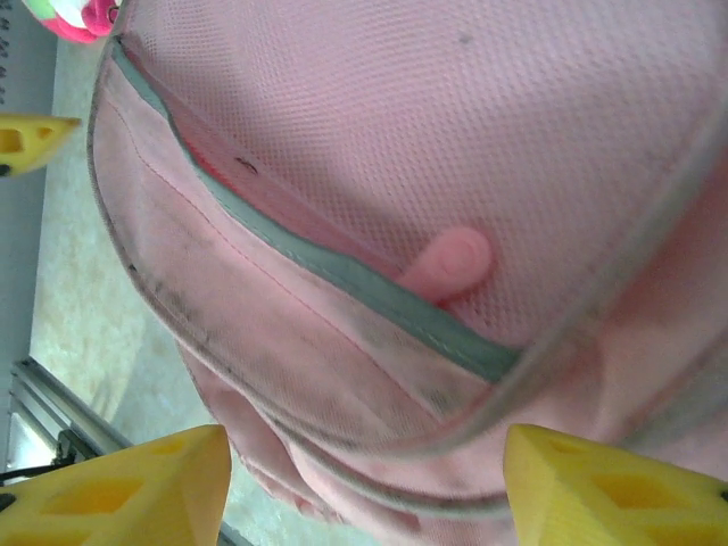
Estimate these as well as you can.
Operator: Is the pointing axis of your fingers within 5 centimetres of the large pink fabric backpack seen at (415, 228)?
Robot: yes
Operator: Is the large pink fabric backpack seen at (415, 228) still farther away than 6 centimetres along the line the tool tip is pointing?
Robot: no
